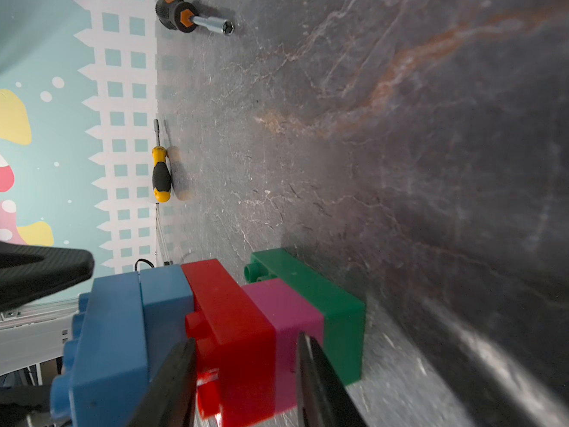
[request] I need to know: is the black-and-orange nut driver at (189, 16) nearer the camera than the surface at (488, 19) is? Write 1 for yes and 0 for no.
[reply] 0
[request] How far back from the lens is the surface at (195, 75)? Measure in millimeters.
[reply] Estimated at 307 mm.
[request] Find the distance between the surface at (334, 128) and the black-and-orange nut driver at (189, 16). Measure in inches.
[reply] They're about 9.0 in apart.
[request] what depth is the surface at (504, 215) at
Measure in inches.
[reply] Close to 3.0 in.
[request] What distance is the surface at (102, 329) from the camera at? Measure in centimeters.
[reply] About 9.4 cm.
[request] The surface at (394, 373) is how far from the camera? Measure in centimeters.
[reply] Estimated at 10.9 cm.
